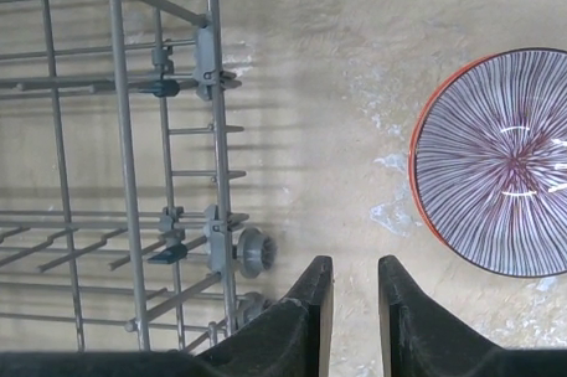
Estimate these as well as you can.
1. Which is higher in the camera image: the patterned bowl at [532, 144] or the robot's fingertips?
The patterned bowl at [532, 144]
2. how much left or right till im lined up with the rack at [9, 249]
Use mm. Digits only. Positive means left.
300
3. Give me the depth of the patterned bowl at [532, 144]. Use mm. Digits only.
276
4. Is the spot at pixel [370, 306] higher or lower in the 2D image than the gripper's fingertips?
Lower
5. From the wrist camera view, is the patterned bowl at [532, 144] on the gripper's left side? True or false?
False
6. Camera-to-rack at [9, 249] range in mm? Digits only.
416
